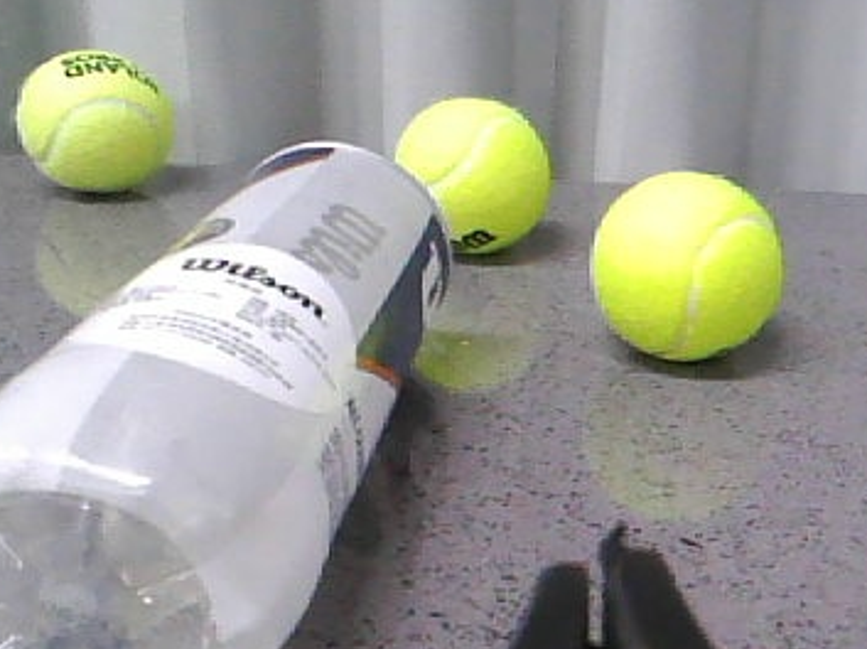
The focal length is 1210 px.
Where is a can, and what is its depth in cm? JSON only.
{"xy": [173, 468], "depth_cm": 21.9}
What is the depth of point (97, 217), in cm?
55.4
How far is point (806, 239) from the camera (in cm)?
58.9
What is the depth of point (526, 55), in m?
0.664
